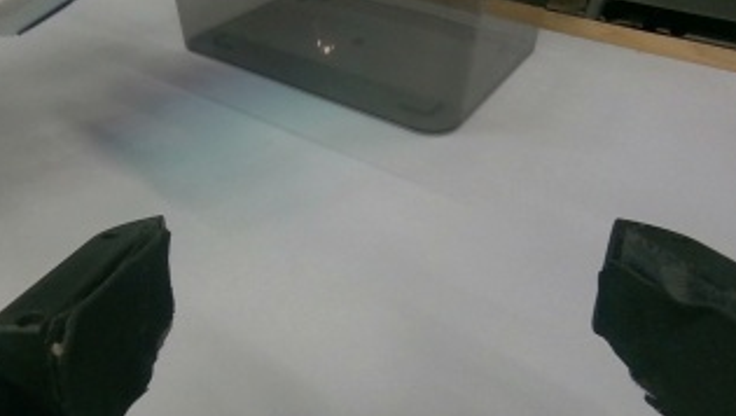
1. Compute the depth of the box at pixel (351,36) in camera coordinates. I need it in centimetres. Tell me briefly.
Maybe 28.8 cm.
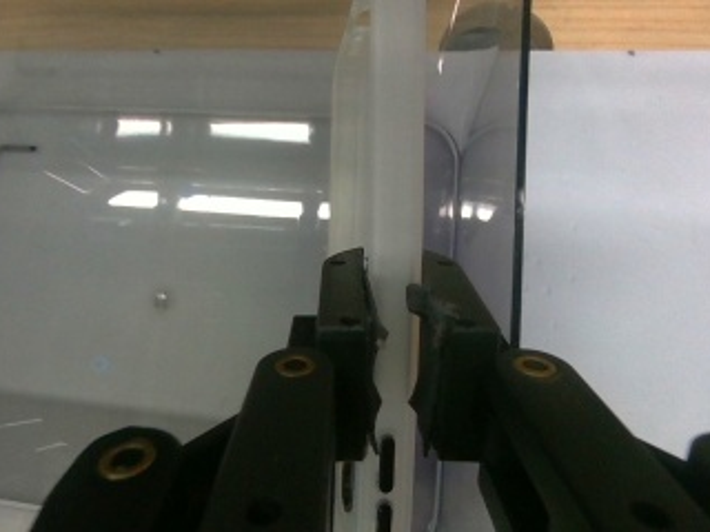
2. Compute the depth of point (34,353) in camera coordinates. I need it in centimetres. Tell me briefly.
Maybe 19.1 cm.
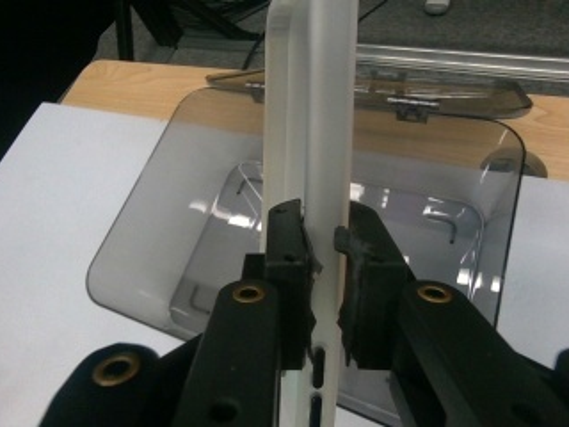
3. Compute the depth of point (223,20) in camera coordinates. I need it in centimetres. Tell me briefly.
Maybe 137.2 cm.
